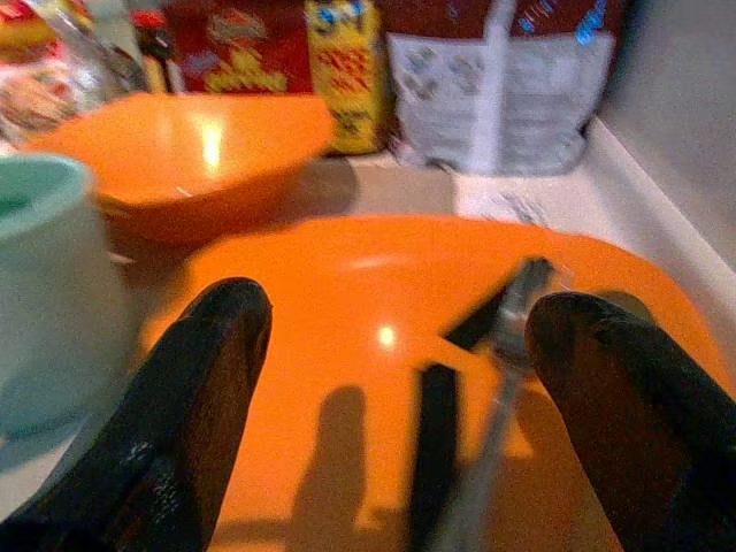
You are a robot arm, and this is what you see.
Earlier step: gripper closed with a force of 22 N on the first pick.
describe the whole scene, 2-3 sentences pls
Two black gripper fingers are over an orange plate holding a shiny metal utensil, which looks blurry and casts dark shadows. A pale green cup is on the left, and an orange bowl sits behind the plate. Food packages, including a yellow one and some dark red ones, line the back of the light surface.
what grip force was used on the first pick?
The first pick used a grip force of 22 N.
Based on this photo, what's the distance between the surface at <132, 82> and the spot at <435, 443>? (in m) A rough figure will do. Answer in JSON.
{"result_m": 0.47}
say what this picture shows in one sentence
Two black gripper fingers reach over an orange plate with a blurry metal utensil on it, with other tableware and food packages behind.
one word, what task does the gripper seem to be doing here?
Grasping
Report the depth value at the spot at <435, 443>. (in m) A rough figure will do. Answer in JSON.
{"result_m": 0.15}
